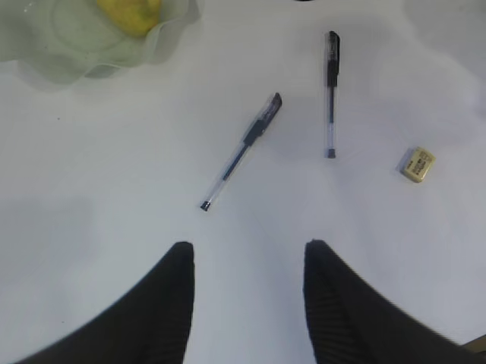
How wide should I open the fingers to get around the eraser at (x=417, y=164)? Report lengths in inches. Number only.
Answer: 0.8
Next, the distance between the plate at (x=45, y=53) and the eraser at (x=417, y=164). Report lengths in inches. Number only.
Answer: 16.3
